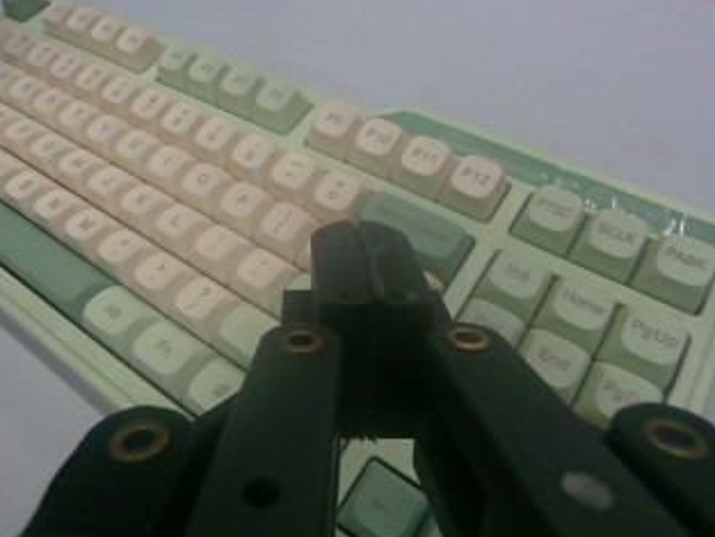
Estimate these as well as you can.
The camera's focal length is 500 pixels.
The z-distance from the camera to the surface at (426, 99) is 25.2 cm.
The surface at (357, 215) sits 16.8 cm from the camera.
Given the surface at (633, 44) and the surface at (677, 140), the farther one from the lens is the surface at (633, 44).
In this image, the depth of the surface at (442, 341) is roughly 7.2 cm.
As for the surface at (412, 275) and the surface at (195, 293), the farther away is the surface at (195, 293).
The surface at (195, 293) and the surface at (633, 44) are 26.1 cm apart.
